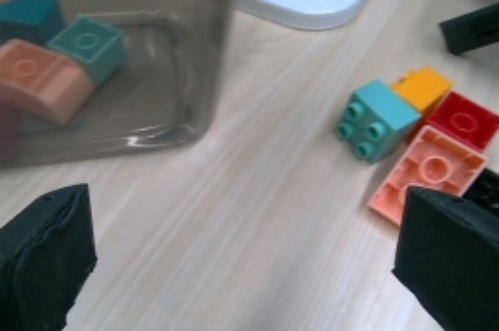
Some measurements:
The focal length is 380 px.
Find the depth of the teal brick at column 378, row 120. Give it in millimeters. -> Somewhere near 198 millimeters.
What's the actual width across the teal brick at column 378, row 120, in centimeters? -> It measures about 3.4 centimeters.
